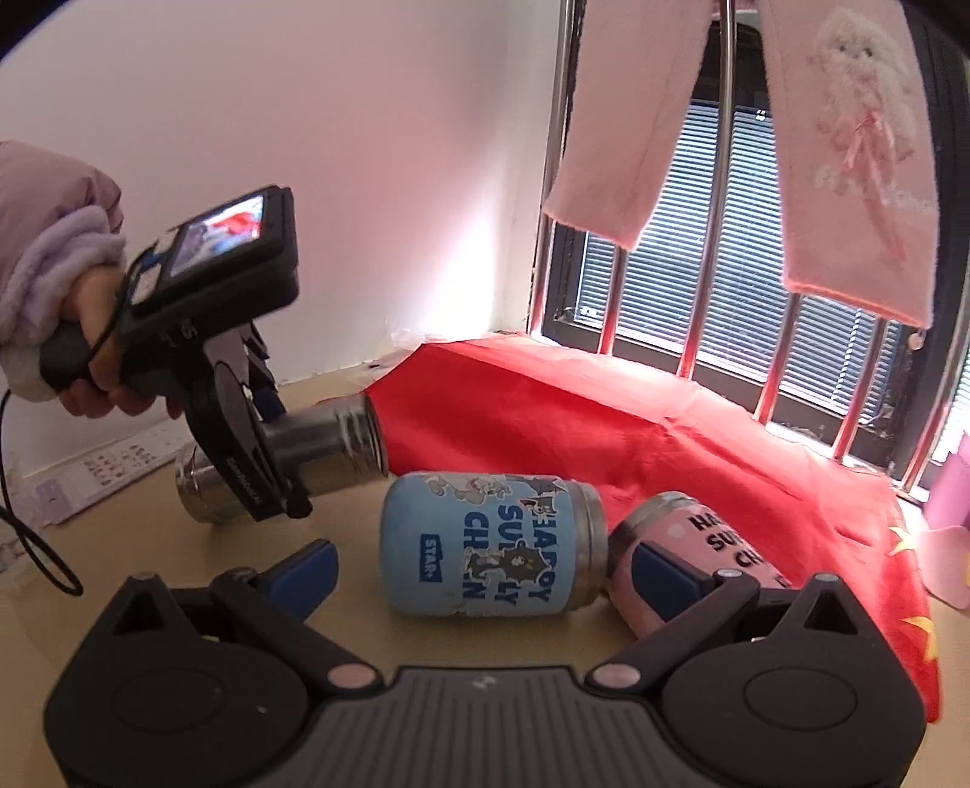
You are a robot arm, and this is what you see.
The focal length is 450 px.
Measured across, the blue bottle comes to 3 inches.
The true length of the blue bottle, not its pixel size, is 5 inches.
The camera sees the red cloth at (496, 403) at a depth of 19 inches.
